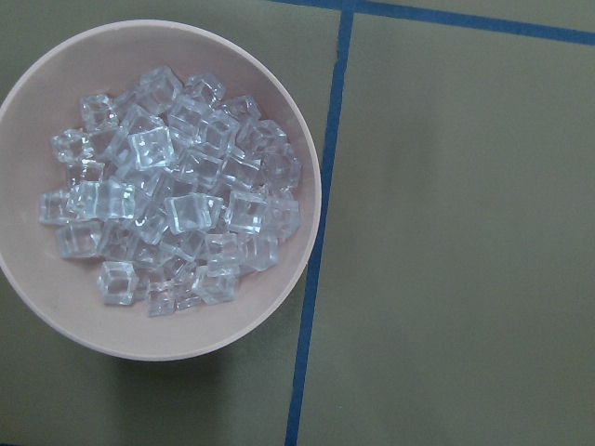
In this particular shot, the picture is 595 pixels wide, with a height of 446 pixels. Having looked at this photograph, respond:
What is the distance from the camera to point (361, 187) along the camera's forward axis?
1.155 feet

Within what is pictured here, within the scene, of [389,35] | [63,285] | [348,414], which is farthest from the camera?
[348,414]

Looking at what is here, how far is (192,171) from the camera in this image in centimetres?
29.4

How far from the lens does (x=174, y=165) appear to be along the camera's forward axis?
292mm

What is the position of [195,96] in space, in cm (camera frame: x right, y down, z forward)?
(-7.0, -8.6, 29.5)

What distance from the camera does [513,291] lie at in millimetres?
361

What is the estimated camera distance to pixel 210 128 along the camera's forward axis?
11.53 inches

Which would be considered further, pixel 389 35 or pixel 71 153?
pixel 389 35

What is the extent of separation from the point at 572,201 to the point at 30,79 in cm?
40.3

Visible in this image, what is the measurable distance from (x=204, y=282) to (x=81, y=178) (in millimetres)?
112

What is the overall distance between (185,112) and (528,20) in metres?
0.281

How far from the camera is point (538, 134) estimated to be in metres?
0.351

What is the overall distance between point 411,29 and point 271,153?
0.160 metres

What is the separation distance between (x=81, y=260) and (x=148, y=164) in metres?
0.086

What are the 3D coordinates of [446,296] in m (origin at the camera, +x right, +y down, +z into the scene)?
(0.124, 0.063, 0.360)

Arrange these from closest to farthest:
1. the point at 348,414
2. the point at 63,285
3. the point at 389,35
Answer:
the point at 63,285 < the point at 389,35 < the point at 348,414

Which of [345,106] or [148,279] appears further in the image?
[345,106]

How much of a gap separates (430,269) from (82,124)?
29.2 centimetres

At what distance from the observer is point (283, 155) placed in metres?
0.295

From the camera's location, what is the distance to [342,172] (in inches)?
13.82

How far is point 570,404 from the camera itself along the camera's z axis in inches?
14.50

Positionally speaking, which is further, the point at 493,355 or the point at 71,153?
the point at 493,355

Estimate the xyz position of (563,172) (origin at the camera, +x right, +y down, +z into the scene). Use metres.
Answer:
(0.219, -0.041, 0.354)
